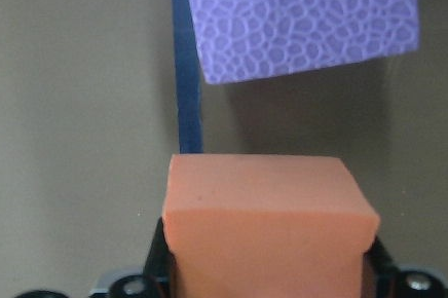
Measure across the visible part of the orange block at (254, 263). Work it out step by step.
True size ~ 4.9 cm
Opposite edges: (177, 263), (361, 263)
Apparent size = 361 - 177 = 184 px
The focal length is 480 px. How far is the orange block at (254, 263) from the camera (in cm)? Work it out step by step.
Distance = focal length * true size / apparent size = 480 * 4.9 / 184 = 12.8 cm
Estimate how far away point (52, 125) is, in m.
0.21
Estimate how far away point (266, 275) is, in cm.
13.2
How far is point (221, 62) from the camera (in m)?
0.13
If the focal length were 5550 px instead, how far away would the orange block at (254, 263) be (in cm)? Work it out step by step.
Distance = focal length * true size / apparent size = 5550 * 4.9 / 184 = 147.8 cm
